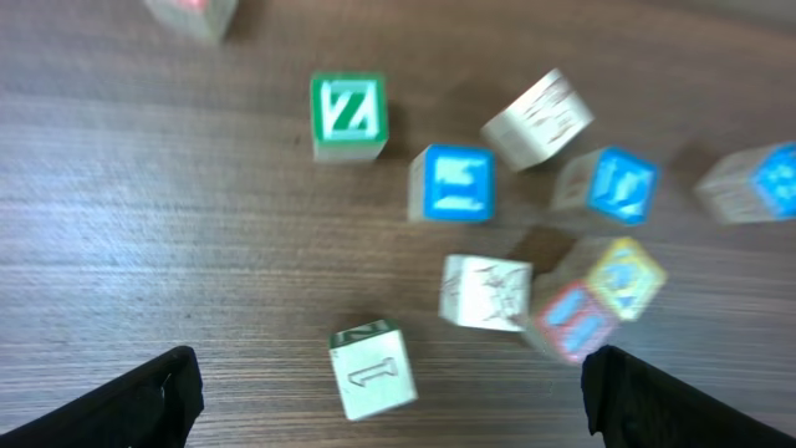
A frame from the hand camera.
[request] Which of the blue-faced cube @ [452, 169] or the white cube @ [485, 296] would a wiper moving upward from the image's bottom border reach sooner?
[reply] the white cube
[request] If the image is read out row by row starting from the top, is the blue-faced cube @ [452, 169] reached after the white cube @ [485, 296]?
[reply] no
